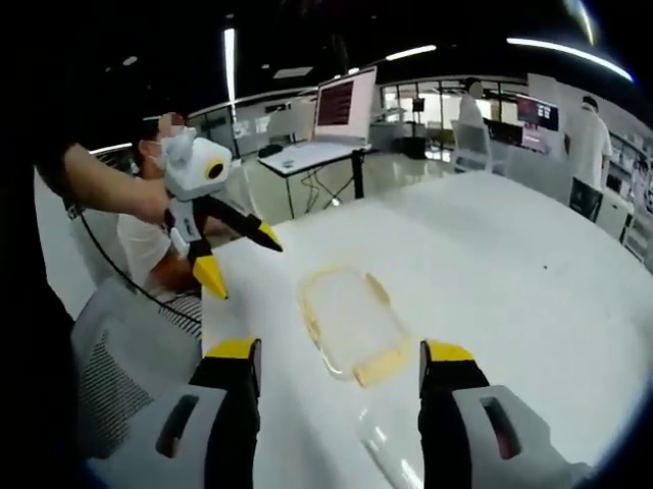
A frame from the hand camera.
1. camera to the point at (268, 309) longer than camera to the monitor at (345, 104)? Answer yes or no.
no
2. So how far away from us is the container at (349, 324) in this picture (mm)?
271 mm
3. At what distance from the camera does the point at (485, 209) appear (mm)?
498 mm
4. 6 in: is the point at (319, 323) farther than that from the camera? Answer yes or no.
yes
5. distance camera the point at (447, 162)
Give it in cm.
378.3 cm
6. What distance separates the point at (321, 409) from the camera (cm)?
17.9 cm
